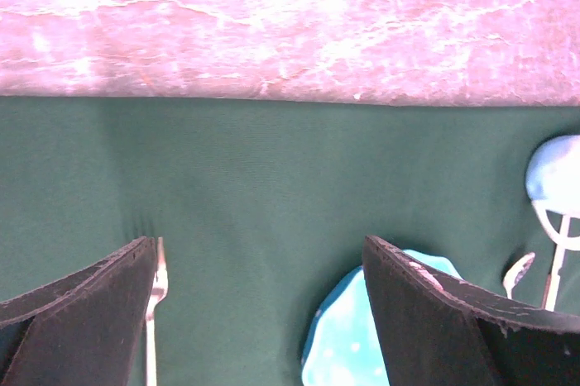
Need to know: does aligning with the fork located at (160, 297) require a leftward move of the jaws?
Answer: Yes
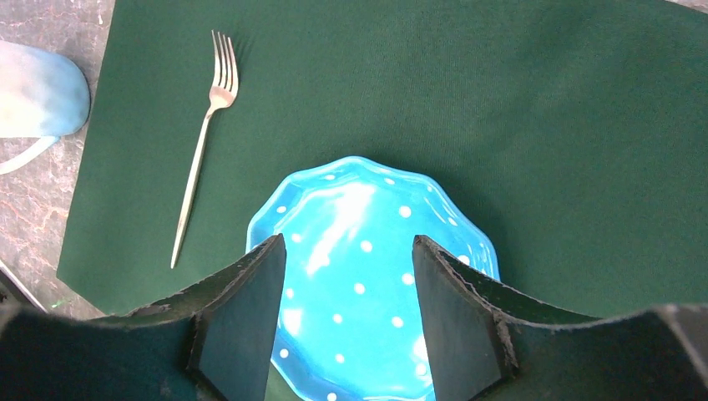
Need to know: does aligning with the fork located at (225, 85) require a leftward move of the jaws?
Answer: Yes
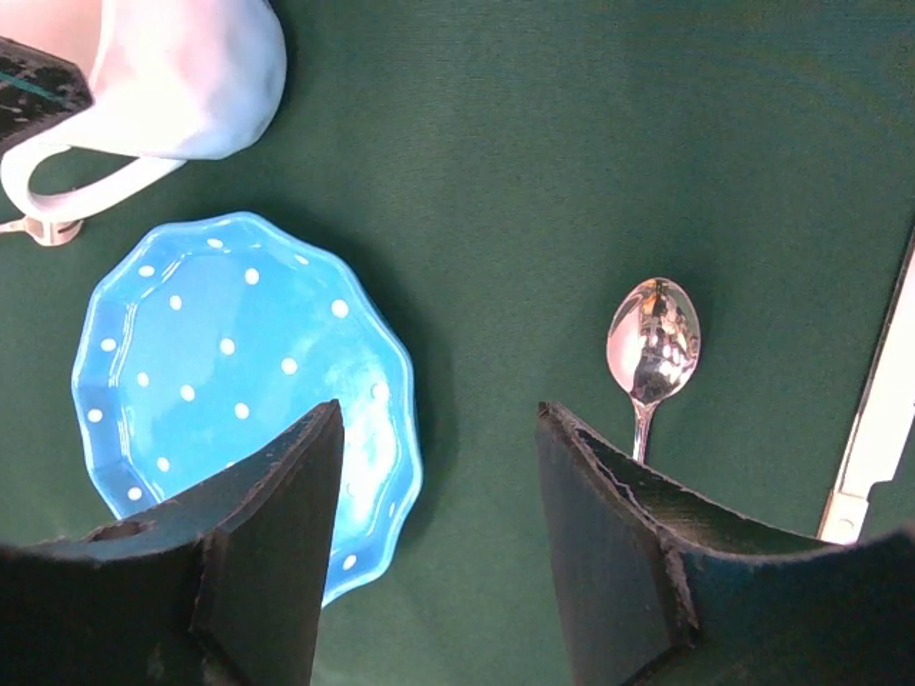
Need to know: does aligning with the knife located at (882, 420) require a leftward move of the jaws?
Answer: No
